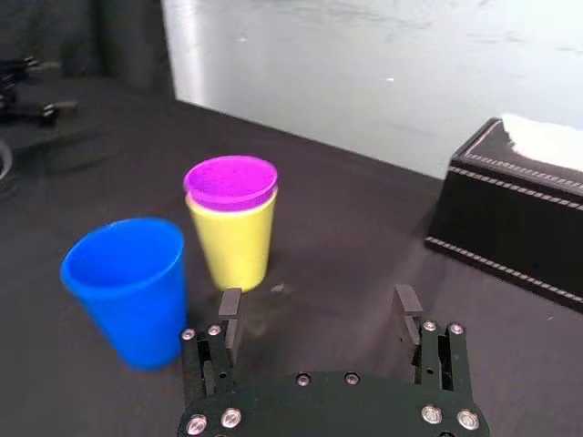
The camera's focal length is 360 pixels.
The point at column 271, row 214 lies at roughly 26 cm from the camera.
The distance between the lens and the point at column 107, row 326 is 20 cm.
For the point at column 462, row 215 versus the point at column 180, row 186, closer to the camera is the point at column 462, row 215.
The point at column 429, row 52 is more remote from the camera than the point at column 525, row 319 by 35 cm.
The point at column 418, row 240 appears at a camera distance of 35 cm.
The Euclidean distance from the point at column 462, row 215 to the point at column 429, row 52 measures 45 cm.
